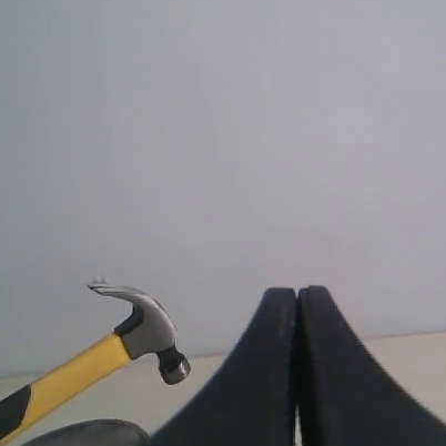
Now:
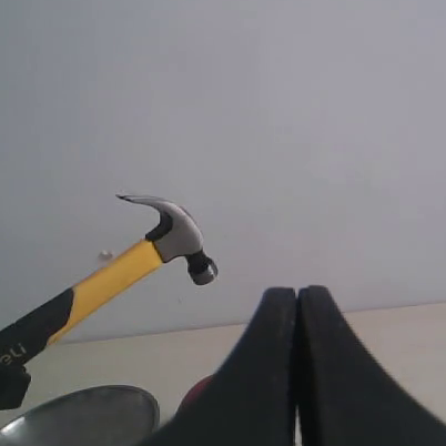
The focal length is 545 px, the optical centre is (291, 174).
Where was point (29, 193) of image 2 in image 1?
[21, 220]
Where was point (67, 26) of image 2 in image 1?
[61, 53]
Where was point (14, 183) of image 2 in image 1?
[6, 210]
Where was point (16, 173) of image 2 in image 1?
[7, 200]
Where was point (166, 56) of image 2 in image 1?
[161, 83]
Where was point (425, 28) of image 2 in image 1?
[419, 57]
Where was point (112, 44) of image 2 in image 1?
[106, 72]
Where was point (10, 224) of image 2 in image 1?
[1, 251]
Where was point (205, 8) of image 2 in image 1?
[200, 36]
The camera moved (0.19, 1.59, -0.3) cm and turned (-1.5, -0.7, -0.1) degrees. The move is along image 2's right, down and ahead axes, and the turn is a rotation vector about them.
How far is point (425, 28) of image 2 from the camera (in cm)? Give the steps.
Same point in image 1: (419, 57)
Lens distortion: small
Without the rotation = (419, 57) rotated by (1.5, 0.7, 0.1) degrees = (427, 42)
Shift in y = 42 − 28 = 14 px
Pixels from centre = 42 − 174 = -132 px
Depth = (focal length × move down − pixels from centre × move ahead) / shift = (545 × 1.59 − (-132) × (-0.3)) / 14 = (866.55 − 39.6) / 14 = 826.95 / 14 = 59.1 cm
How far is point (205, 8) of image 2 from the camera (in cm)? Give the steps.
Same point in image 1: (200, 36)
Lens distortion: small
Without the rotation = (200, 36) rotated by (1.5, 0.7, 0.1) degrees = (206, 21)
Shift in y = 21 − 8 = 13 px
Pixels from centre = 21 − 174 = -153 px
Depth = (focal length × move down − pixels from centre × move ahead) / shift = (545 × 1.59 − (-153) × (-0.3)) / 13 = (866.55 − 45.9) / 13 = 820.65 / 13 = 63.1 cm
